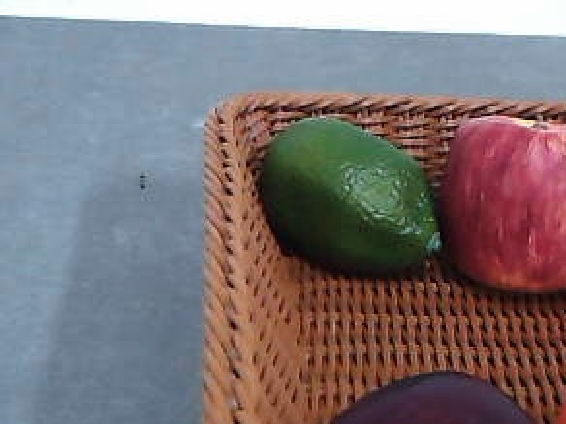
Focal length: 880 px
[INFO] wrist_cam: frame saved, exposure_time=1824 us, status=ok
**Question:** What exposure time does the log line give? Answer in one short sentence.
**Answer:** The exposure time is 1824 us.

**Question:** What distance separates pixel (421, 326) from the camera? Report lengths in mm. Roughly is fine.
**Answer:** 344mm

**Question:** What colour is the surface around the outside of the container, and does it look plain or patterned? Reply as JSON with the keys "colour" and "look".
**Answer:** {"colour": "grey", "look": "plain"}

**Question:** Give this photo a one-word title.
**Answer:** Harvest

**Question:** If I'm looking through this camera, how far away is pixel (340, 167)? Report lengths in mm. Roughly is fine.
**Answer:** 353mm

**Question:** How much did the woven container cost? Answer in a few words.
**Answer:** Can't tell from the photo.

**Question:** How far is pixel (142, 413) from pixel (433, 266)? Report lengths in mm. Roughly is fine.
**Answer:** 145mm

